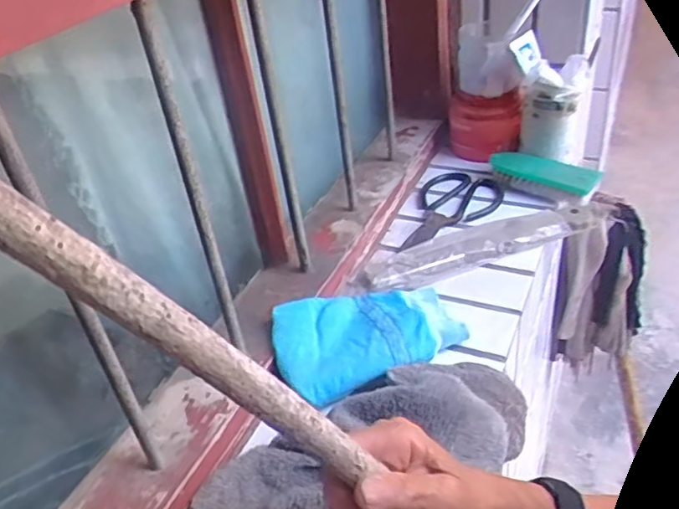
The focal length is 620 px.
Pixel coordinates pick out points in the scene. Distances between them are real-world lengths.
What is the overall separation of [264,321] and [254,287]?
2.37 inches

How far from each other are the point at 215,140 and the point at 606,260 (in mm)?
712

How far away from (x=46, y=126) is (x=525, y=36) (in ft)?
1.956

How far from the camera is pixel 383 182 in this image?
814 millimetres

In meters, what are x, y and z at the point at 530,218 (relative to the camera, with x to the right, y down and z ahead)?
(0.231, -0.044, 0.746)

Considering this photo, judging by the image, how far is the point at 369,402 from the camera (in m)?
0.488

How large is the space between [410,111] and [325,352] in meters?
0.507

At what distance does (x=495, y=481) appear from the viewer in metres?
0.366

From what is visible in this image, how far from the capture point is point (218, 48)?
55.0 cm

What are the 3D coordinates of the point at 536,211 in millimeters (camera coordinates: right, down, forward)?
(245, -54, 770)

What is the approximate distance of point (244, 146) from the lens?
1.998 feet

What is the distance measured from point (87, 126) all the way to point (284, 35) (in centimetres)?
34.6

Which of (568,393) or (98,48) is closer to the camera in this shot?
(98,48)

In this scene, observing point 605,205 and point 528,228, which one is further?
point 605,205

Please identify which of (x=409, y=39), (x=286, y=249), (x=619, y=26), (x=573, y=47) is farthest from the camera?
(x=619, y=26)

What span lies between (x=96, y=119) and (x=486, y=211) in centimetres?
48.0

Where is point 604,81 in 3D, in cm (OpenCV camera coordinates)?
(81.4, -53.0, 189.2)

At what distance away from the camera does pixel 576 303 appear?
1.072 meters

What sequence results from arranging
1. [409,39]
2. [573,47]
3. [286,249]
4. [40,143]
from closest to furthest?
[40,143], [286,249], [573,47], [409,39]

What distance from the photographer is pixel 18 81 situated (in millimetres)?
431

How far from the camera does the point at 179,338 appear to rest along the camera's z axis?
22.9 cm

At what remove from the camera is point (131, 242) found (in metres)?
0.600

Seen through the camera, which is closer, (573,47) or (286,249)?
(286,249)
